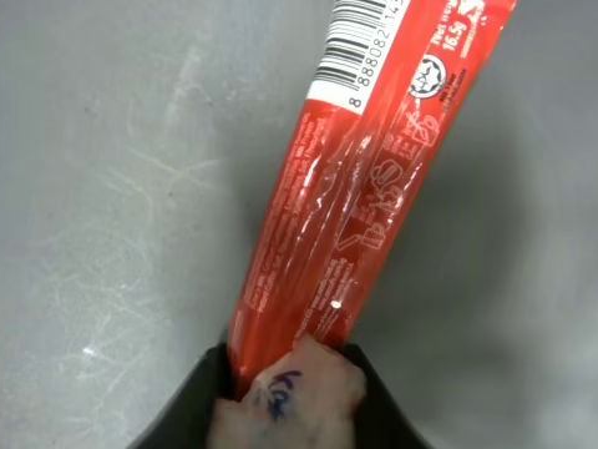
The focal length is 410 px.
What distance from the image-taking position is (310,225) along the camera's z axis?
0.257 feet

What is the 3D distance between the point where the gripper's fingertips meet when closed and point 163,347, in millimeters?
29

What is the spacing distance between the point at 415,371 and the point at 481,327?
1.9 centimetres

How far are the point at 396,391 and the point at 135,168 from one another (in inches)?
3.23

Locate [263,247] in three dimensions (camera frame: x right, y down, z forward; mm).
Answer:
(-7, 5, 82)

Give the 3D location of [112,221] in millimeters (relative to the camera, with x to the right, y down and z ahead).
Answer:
(-43, -1, 91)

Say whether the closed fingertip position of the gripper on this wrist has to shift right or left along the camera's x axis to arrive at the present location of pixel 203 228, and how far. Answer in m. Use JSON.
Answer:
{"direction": "left", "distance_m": 0.018}

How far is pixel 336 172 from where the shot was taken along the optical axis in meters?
0.077

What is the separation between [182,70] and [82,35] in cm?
2.2

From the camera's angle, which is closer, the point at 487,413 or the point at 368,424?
the point at 368,424

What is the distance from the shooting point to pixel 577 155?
9.2 centimetres

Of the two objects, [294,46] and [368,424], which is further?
[294,46]

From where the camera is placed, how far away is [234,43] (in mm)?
85

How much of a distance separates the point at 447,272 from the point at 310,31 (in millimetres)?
62

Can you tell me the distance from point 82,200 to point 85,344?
36mm

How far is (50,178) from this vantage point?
89mm

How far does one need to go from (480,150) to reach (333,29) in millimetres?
42

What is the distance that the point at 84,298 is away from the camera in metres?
0.094

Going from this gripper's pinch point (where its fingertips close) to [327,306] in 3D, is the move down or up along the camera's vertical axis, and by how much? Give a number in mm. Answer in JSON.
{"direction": "up", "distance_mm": 18}

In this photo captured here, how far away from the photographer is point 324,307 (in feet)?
0.264

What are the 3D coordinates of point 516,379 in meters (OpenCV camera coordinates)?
(0.054, 0.039, 0.102)

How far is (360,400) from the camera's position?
0.069 m

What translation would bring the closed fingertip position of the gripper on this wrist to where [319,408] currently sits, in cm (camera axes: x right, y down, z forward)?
(0.8, -0.2, -2.4)

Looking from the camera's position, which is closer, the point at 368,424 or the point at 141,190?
the point at 368,424

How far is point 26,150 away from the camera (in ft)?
0.286
